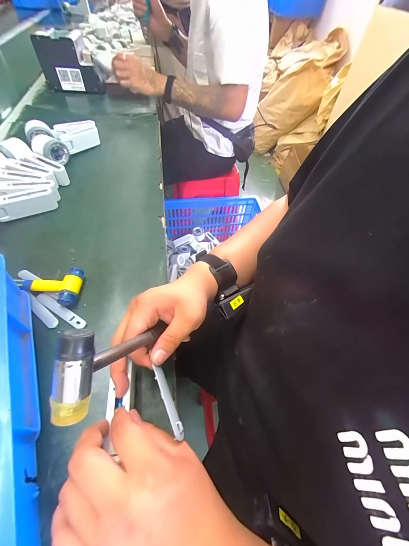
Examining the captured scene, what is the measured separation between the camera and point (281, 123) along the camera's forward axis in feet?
6.112

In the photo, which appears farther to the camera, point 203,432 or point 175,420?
point 203,432

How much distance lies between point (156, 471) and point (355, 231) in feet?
0.792

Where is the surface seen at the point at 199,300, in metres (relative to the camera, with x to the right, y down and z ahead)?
(-0.006, 0.035, 0.292)

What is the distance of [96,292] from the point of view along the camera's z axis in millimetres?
373

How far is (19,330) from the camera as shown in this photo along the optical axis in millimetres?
306

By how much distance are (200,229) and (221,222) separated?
0.117 meters

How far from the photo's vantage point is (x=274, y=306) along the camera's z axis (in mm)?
259

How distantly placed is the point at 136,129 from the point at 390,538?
0.879m

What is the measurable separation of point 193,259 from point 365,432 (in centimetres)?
102.5

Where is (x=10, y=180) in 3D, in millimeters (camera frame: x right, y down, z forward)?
(-376, -180, 451)

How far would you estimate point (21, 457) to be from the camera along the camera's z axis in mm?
231

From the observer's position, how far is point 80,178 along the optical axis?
549mm

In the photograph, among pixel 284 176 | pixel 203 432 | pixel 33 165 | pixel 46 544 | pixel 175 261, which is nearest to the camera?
pixel 46 544

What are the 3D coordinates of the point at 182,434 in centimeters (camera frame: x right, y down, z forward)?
(-2.2, 15.7, 22.6)

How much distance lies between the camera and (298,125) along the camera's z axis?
194.6cm

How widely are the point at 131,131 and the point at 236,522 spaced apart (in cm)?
84.4

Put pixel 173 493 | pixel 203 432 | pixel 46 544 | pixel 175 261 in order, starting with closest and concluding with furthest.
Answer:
pixel 173 493 → pixel 46 544 → pixel 203 432 → pixel 175 261

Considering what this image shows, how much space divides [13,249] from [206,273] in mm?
350

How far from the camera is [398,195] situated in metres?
0.166

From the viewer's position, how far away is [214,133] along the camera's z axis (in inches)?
35.78

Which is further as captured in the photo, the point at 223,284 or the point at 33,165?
the point at 33,165

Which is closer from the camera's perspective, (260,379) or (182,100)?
(260,379)
